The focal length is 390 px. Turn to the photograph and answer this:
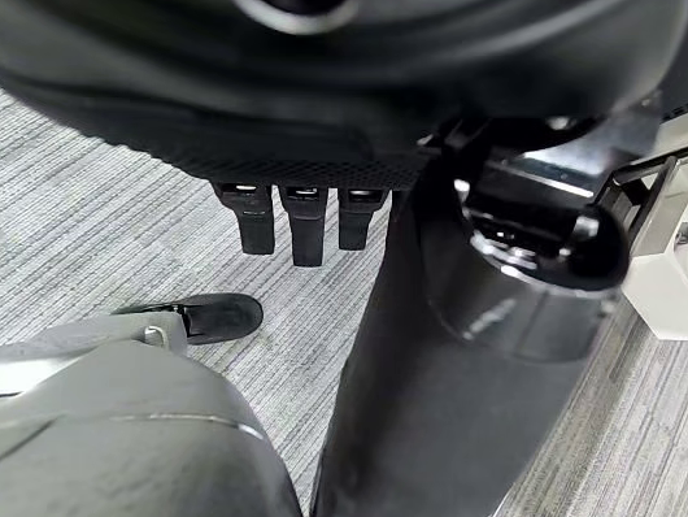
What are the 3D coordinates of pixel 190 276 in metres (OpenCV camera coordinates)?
(-0.224, 0.026, 0.584)

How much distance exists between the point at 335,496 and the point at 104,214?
1.888 feet

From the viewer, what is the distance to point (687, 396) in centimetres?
96.2

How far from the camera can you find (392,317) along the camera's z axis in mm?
84

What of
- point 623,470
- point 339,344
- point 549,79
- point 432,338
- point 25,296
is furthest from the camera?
point 623,470

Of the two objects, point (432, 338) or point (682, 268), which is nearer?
point (432, 338)

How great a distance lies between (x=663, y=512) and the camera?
874 millimetres

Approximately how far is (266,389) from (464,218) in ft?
1.99

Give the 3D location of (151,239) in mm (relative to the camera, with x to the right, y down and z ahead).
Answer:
(-276, -27, 577)

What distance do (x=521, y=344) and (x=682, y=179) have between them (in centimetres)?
104.7

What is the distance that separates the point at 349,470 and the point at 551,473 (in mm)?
860

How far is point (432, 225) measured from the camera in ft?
0.24

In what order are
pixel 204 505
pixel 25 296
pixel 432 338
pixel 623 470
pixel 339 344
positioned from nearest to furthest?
pixel 432 338 → pixel 204 505 → pixel 25 296 → pixel 339 344 → pixel 623 470

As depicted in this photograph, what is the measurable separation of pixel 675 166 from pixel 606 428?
1.874 feet

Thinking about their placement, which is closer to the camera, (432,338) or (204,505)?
(432,338)

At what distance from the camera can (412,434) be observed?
85mm

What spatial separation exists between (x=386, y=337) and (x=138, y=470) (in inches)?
3.24

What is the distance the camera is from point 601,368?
856mm

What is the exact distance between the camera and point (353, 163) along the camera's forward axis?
0.08 metres

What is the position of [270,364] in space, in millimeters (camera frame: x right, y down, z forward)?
(-115, 167, 626)

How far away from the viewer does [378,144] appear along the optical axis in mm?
71

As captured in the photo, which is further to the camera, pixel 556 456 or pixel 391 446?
pixel 556 456

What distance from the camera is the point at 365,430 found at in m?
0.10
